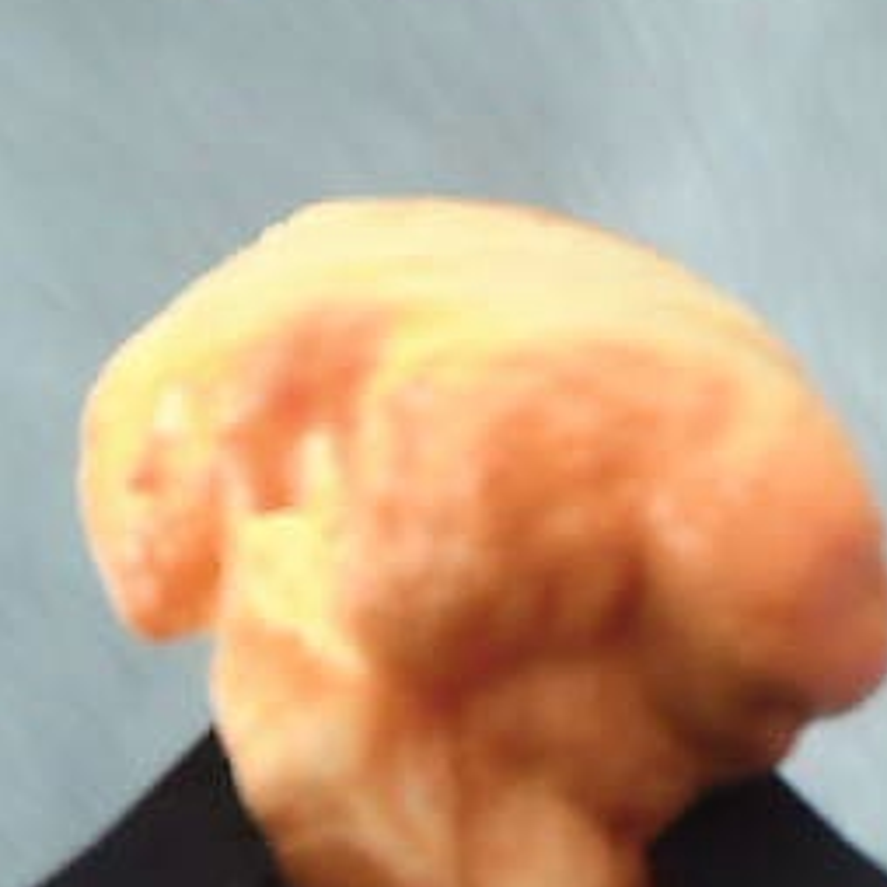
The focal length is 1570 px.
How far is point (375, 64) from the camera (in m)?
0.290
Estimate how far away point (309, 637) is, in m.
0.082
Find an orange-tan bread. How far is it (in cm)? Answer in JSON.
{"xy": [515, 518], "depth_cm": 8.0}
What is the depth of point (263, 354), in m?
0.087
